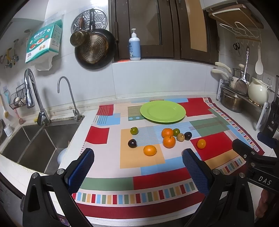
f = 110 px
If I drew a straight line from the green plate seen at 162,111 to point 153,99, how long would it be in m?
Best guess: 0.121 m.
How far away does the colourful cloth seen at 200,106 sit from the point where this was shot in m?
0.543 m.
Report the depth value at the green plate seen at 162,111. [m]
It's roughly 0.509 m from the lens.
